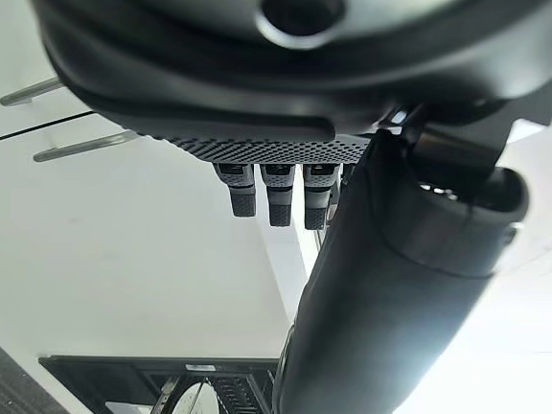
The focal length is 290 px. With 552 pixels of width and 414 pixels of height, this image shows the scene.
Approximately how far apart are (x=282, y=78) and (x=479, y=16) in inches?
1.16

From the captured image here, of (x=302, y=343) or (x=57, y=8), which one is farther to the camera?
(x=302, y=343)

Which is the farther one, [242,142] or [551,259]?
[551,259]

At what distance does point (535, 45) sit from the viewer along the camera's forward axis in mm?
39

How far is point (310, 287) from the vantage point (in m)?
0.07

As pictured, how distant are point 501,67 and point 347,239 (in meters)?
0.04

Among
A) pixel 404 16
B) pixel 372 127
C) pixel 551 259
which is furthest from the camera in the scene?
pixel 551 259

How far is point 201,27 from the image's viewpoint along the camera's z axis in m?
0.05

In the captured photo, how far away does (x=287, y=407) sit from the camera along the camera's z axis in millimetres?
89

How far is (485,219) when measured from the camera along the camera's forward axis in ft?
0.16

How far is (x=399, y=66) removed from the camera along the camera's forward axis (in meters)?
0.04

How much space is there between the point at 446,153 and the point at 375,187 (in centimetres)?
1.4

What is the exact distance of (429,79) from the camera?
0.05 meters

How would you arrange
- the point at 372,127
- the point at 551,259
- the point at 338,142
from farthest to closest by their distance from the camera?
the point at 551,259 → the point at 338,142 → the point at 372,127

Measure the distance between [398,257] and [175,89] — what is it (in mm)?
52

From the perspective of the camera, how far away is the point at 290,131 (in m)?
0.06

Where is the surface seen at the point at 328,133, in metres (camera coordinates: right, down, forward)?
(0.011, -0.016, 0.061)

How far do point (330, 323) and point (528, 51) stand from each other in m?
0.06

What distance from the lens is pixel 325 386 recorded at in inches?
2.98

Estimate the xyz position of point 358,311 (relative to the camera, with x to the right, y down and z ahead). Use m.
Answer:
(0.018, 0.024, 0.063)

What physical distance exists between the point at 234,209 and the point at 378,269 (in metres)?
0.16

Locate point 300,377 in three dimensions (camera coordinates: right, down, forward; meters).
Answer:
(0.007, 0.049, 0.081)

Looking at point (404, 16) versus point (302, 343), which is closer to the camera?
point (404, 16)
